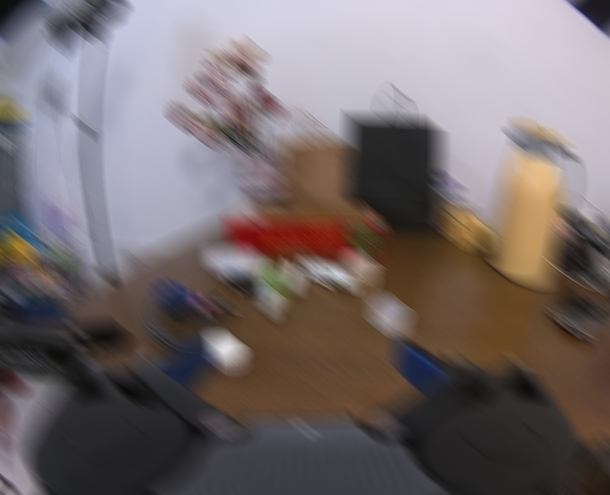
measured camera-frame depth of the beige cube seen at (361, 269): 46 centimeters
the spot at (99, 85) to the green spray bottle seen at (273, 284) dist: 160 centimeters
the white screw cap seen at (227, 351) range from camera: 28 centimeters
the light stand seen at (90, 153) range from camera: 72 centimeters
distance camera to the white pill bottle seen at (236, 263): 45 centimeters
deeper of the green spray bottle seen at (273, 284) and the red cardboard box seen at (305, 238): The red cardboard box
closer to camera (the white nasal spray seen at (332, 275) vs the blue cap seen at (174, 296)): The blue cap
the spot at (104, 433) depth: 4 centimeters
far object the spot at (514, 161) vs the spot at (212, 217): The spot at (212, 217)
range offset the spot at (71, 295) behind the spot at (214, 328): 108 centimeters
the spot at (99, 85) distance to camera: 96 centimeters
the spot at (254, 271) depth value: 45 centimeters
